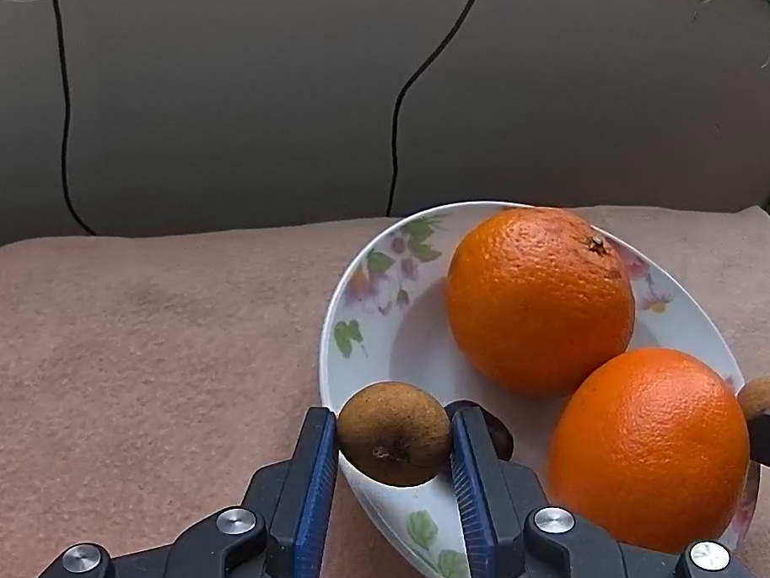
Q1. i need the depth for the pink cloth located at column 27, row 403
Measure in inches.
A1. It's about 5.7 inches away.

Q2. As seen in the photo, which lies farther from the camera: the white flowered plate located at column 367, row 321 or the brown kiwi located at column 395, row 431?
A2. The white flowered plate, I'd say.

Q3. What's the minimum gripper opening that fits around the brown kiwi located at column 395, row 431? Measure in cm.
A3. Roughly 2.6 centimetres.

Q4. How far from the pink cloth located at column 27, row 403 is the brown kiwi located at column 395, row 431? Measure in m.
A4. Close to 0.135 metres.

